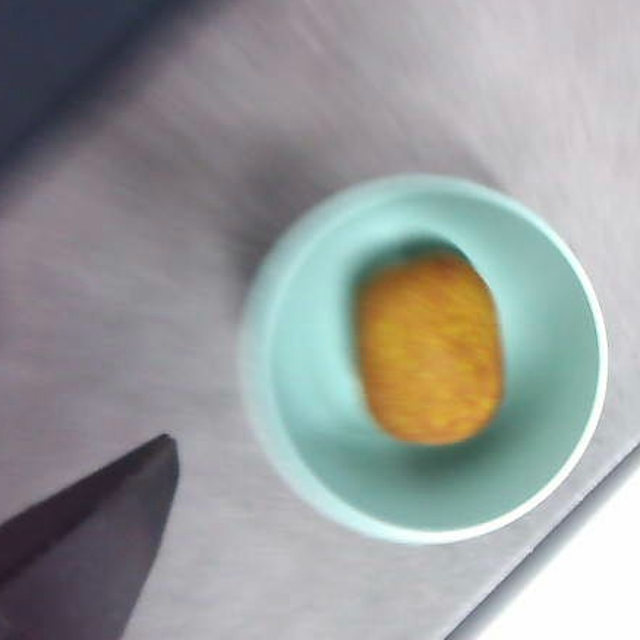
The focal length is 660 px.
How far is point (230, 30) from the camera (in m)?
0.26
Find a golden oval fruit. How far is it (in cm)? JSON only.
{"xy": [429, 347], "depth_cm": 22.9}
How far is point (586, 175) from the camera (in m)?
0.27
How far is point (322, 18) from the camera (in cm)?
26.3
